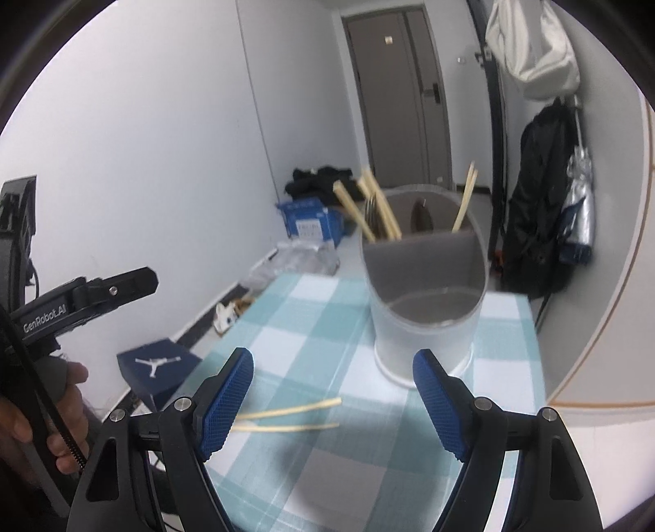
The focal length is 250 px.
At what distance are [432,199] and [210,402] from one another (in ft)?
0.771

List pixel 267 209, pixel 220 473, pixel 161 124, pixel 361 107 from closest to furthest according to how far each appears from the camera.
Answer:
pixel 220 473
pixel 161 124
pixel 267 209
pixel 361 107

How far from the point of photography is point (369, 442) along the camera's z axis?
0.203 meters

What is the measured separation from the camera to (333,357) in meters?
0.299

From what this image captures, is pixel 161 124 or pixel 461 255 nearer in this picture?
pixel 461 255

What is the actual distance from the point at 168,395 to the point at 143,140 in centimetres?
87.6

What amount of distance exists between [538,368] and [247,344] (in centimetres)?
38.3

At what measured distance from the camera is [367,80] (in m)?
1.847

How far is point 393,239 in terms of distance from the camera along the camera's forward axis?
21.5 centimetres

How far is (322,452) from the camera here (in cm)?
20.1

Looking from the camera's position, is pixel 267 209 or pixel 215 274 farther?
pixel 267 209

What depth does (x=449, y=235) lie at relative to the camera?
0.205m

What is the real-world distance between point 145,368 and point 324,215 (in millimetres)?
1117

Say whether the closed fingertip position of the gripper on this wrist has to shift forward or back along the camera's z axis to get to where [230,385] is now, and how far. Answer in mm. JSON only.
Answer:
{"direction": "back", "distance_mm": 45}

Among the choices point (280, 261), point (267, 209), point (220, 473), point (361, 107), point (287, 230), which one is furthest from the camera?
point (361, 107)

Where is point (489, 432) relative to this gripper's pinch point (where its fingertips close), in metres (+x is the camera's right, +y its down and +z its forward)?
(0.045, 0.008, -0.074)

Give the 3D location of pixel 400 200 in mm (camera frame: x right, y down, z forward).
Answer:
(63, -80, 227)

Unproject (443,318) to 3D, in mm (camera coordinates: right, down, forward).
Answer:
(94, 30, 202)

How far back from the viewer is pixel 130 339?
690mm

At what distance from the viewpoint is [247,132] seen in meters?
1.068

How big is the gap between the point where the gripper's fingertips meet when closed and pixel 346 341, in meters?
0.192

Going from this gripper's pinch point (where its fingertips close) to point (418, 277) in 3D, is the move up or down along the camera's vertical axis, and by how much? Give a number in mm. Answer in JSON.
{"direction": "up", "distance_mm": 42}

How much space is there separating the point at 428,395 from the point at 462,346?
139 mm

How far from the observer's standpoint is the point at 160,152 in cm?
69.8

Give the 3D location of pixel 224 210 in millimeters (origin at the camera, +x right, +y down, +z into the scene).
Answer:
(-505, -337, 1040)

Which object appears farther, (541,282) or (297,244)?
(297,244)

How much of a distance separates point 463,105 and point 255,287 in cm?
226.5
